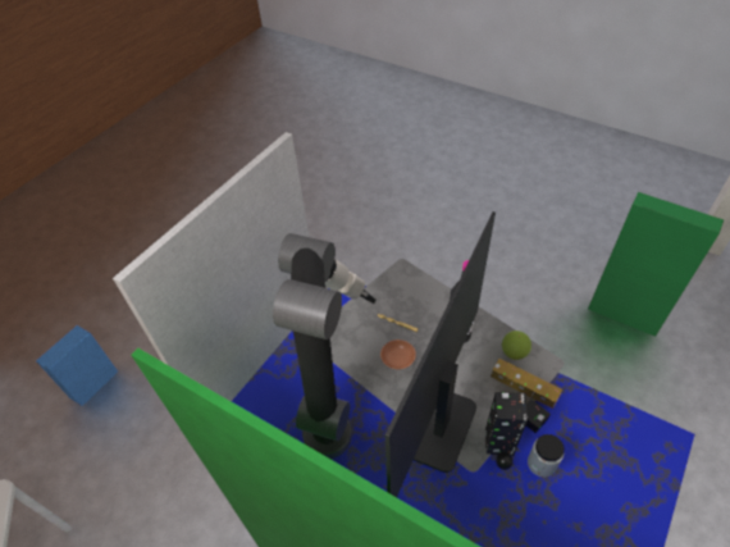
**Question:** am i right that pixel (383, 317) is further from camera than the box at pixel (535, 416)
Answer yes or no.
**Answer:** yes

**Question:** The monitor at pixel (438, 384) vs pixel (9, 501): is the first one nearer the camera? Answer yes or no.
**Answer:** yes

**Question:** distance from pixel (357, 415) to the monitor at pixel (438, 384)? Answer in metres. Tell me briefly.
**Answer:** Roughly 0.33 m in a straight line.

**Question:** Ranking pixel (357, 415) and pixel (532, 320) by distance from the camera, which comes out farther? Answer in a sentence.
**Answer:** Pixel (532, 320) is deeper.

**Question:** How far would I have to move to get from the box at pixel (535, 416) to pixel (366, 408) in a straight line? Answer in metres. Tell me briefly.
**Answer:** Around 0.44 m, point to point.

